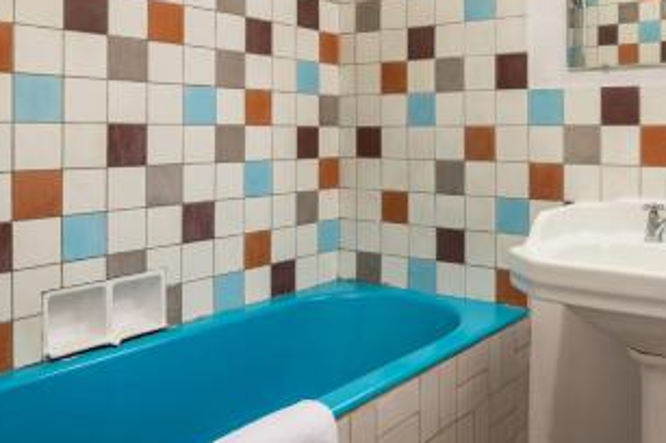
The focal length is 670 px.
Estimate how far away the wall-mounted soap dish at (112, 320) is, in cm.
143.8
